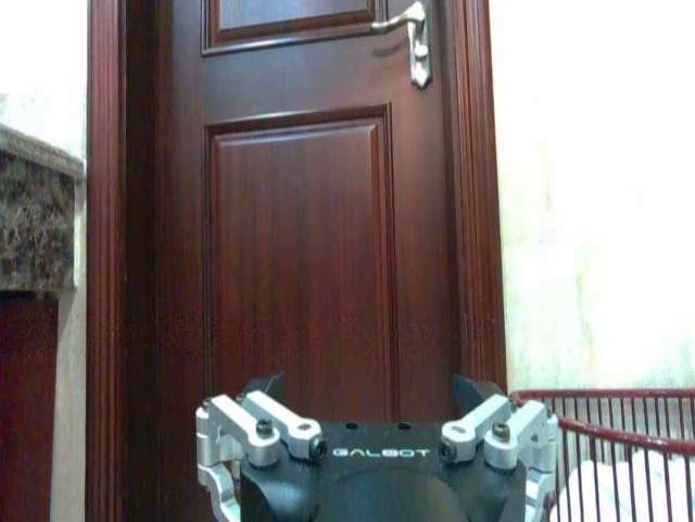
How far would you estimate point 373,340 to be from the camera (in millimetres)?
774

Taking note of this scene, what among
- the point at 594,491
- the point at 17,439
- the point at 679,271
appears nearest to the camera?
the point at 594,491

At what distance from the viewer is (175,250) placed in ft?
2.721

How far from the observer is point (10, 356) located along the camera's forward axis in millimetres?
658

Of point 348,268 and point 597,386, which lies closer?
point 597,386

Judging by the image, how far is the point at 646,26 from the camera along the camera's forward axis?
0.645 metres

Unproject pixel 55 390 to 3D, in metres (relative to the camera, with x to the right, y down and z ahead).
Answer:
(-0.628, 0.197, 0.733)

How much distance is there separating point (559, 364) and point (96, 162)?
970 mm

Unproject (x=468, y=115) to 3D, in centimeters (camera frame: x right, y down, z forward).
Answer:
(21.4, -21.0, 65.6)

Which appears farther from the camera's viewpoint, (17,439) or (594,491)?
(17,439)

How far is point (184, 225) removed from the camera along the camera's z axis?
32.72 inches

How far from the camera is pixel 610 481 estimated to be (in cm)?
45.9

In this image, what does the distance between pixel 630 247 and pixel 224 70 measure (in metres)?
0.897

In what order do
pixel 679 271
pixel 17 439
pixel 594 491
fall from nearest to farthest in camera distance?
pixel 594 491 → pixel 679 271 → pixel 17 439

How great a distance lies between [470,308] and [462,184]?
17.3 centimetres

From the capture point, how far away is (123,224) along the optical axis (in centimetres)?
73.9

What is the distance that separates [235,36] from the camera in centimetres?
84.3

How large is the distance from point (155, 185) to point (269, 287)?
33.3 cm

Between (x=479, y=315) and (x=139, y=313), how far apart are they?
71.2cm

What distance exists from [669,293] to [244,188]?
85.3 centimetres

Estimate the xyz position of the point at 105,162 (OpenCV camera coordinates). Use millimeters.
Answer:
(-525, -164, 737)

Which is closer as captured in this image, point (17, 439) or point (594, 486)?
point (594, 486)

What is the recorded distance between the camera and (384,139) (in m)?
0.789
